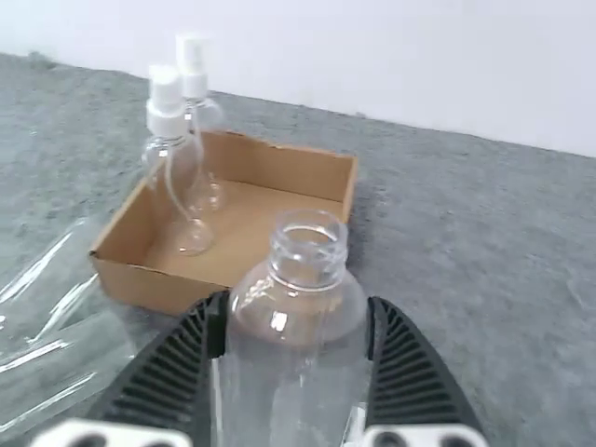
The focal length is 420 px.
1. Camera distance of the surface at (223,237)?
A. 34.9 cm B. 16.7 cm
A
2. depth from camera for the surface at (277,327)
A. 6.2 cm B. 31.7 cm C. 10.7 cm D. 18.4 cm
C
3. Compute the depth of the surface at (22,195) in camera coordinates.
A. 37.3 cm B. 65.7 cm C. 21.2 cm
A
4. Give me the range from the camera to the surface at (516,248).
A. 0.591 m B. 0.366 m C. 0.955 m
B
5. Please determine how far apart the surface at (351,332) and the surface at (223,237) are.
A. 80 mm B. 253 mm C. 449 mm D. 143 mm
B
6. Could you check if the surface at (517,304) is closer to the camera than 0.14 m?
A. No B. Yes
A
